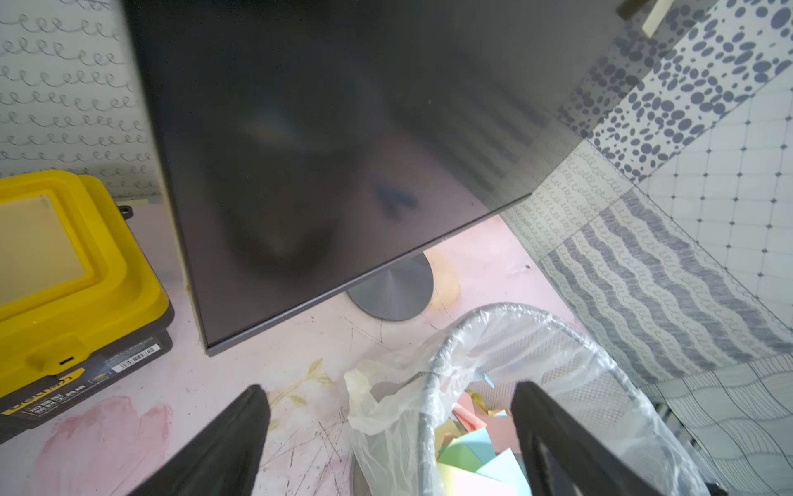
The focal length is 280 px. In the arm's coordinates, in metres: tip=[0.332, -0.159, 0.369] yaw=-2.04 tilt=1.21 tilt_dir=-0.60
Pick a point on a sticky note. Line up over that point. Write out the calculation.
Sticky note: pixel (466, 479)
Spot straight below the gripper: (303, 474)
Gap right in the picture ≈ 0.117 m
Gap up in the picture ≈ -0.011 m
Picture right, in the arm's axes = (cos(yaw), sin(yaw)) = (cos(-2.04), sin(-2.04)) = (-0.452, -0.892)
Picture up, in the arm's axes = (-sin(yaw), cos(yaw)) = (0.892, -0.452)
Move = gap right * picture right + gap up * picture up = 0.117 * (-0.452, -0.892) + (-0.011) * (0.892, -0.452) = (-0.063, -0.099) m
Target = tip + move = (0.332, -0.159) + (-0.063, -0.099) = (0.269, -0.258) m
Distance to move = sqrt((-0.063)^2 + (-0.099)^2) = 0.117 m
Lined up already (within 0.02 m)? 0.117 >= 0.02, so no
